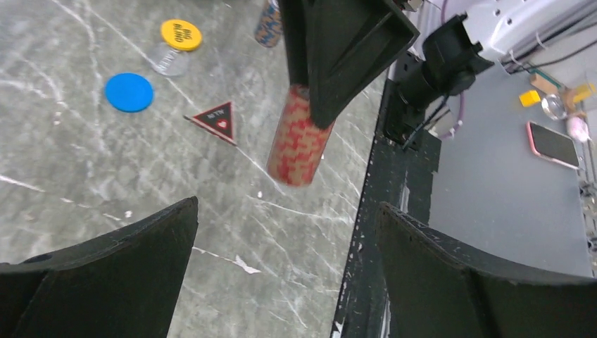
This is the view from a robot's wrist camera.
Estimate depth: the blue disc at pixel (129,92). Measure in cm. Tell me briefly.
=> Maybe 35 cm.
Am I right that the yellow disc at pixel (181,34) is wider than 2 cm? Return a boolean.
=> True
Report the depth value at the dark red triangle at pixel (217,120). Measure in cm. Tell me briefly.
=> Looks like 38 cm.
